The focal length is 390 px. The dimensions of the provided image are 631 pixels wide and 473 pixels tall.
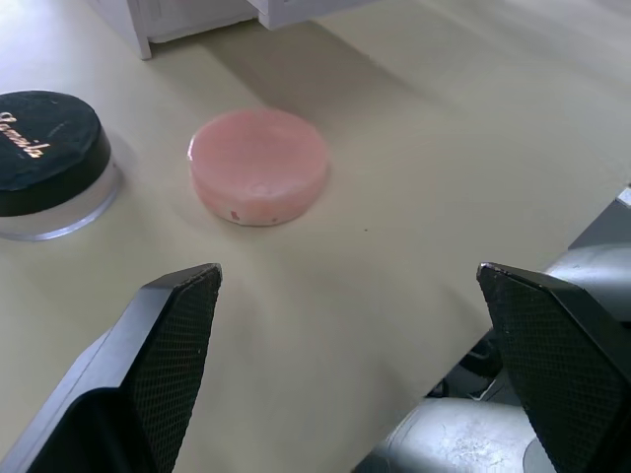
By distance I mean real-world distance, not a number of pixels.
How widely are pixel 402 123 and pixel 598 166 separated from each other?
0.321 feet

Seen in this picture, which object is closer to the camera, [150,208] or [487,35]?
[150,208]

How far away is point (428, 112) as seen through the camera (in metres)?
0.200

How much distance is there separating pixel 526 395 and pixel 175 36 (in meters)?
0.223

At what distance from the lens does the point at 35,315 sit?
0.398 ft

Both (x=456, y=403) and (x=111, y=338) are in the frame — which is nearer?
(x=111, y=338)

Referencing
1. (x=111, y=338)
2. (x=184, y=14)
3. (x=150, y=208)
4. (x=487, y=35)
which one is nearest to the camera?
(x=111, y=338)

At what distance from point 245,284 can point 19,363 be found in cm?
6.9

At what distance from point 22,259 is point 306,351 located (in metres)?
0.103

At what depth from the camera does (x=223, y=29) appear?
23.6 cm

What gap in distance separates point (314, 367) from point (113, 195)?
10.2cm

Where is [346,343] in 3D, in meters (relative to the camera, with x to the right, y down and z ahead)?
(0.010, 0.035, 0.124)

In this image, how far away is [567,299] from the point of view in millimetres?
72

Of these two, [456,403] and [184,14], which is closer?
[184,14]

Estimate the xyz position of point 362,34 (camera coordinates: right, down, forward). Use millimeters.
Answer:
(30, -128, 247)

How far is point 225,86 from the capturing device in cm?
20.3

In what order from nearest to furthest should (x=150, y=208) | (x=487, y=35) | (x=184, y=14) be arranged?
1. (x=150, y=208)
2. (x=184, y=14)
3. (x=487, y=35)

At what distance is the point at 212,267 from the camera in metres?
0.098

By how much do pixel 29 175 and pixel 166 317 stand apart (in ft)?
0.302

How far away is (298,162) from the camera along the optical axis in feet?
0.515

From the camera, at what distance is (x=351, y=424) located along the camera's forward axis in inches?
4.35

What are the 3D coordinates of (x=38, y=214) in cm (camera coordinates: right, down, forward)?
(-9.4, -0.7, 13.1)

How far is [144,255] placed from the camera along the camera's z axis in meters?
0.137
